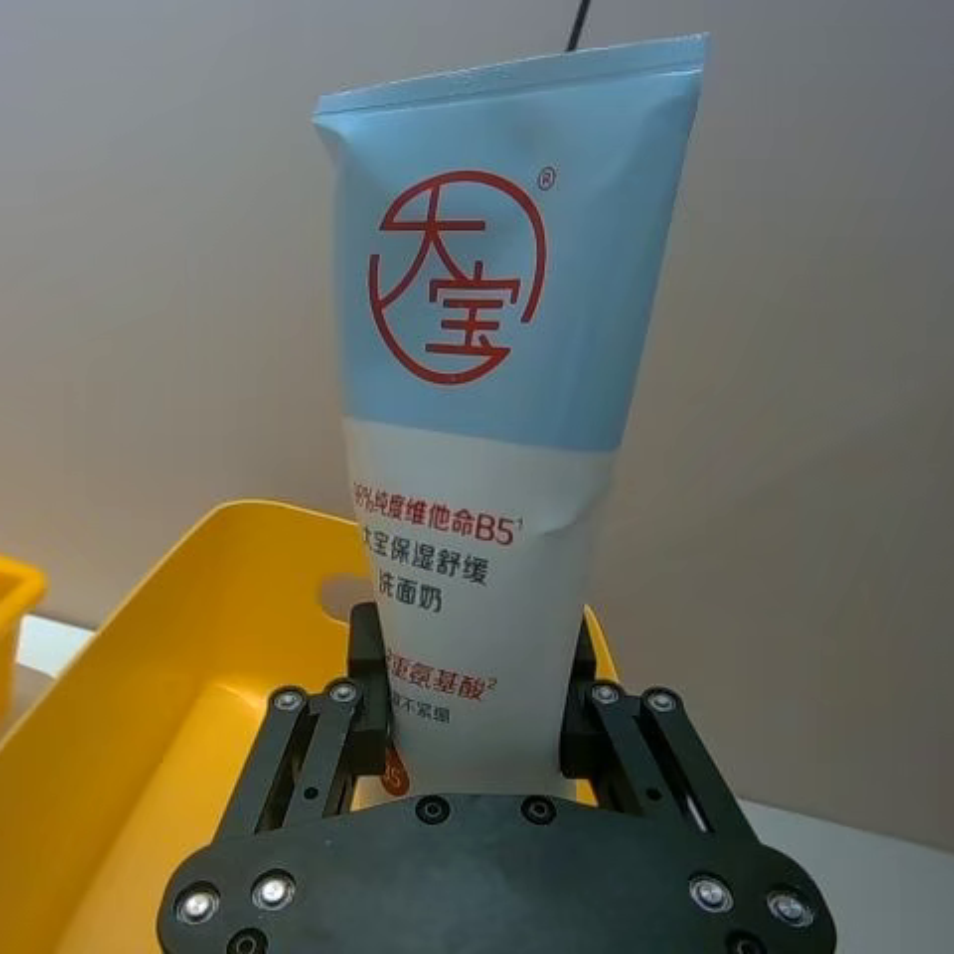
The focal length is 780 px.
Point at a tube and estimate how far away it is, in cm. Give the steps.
Location: (503, 207)
Opposite edges: (508, 64), (568, 681)
Size in pixels = sqrt((568 - 508)^2 + (681 - 64)^2) = 620 px
Actual size ≈ 10.9 cm
Depth = focal length * actual size / size in pixels = 780 * 10.9 / 620 = 13.7 cm
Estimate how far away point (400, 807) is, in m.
0.118
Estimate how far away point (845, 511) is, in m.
0.415
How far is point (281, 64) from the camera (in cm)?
36.0
